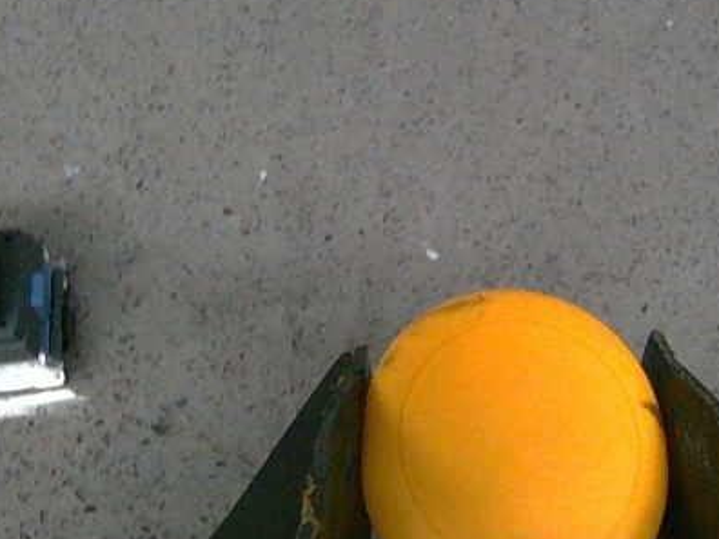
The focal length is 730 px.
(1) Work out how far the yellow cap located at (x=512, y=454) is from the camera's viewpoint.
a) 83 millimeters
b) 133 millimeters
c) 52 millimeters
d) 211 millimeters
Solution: a) 83 millimeters
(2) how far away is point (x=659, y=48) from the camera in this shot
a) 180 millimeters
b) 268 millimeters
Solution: b) 268 millimeters
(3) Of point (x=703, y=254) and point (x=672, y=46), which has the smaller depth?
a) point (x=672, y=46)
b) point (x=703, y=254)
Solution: b) point (x=703, y=254)
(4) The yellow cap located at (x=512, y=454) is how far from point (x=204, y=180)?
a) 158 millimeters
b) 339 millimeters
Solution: a) 158 millimeters
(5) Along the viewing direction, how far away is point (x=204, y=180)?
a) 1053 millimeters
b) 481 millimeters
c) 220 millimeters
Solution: c) 220 millimeters
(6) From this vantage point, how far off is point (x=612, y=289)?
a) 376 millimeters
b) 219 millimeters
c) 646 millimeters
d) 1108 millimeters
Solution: b) 219 millimeters
